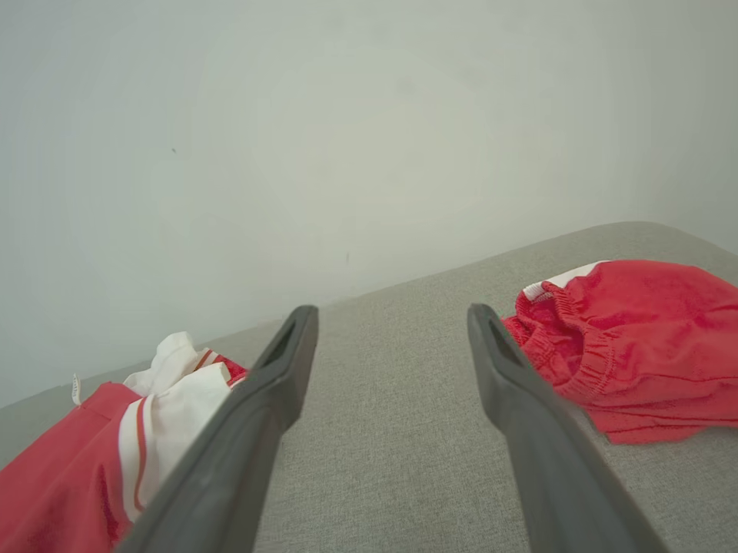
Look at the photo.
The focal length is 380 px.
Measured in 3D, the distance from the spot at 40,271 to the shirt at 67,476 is 60.1 cm.
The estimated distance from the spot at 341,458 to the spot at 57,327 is 71.4 cm.
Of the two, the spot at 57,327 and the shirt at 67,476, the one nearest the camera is the shirt at 67,476.
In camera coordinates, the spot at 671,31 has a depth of 49.7 cm.
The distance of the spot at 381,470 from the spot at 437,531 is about 5.4 cm.
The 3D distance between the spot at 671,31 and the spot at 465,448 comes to 65.8 cm.
